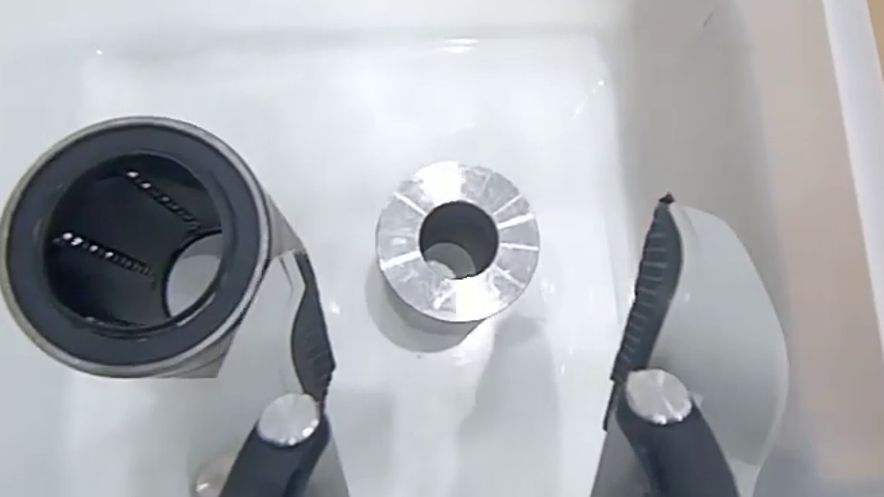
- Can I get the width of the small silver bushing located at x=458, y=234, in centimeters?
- Approximately 3.8 centimeters.
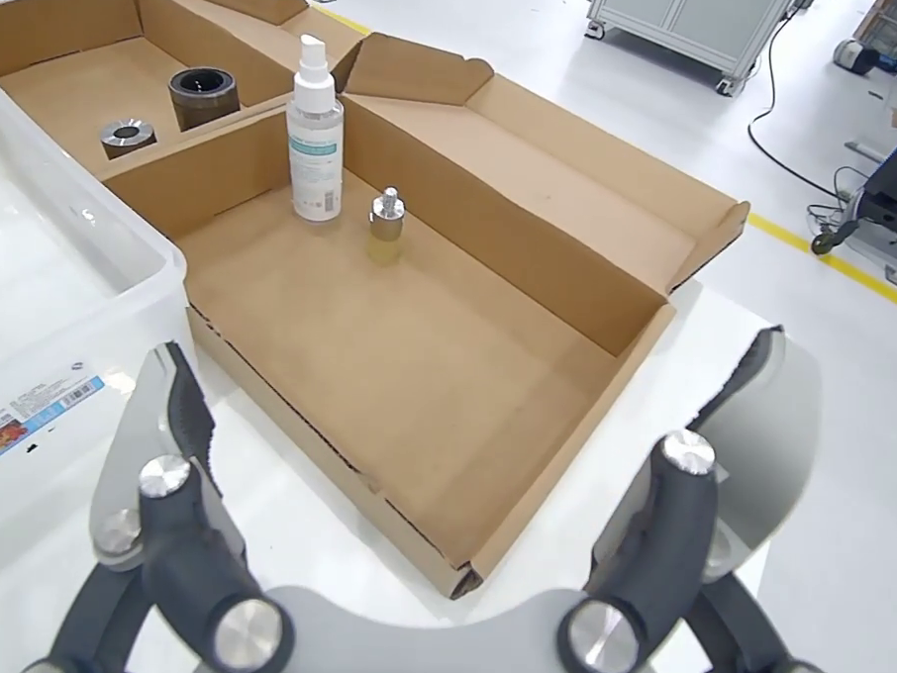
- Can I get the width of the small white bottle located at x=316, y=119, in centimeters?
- Approximately 3.8 centimeters.
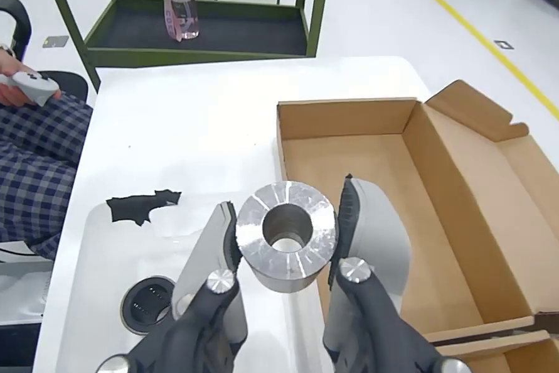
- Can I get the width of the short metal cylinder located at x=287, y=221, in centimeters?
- Approximately 3.8 centimeters.
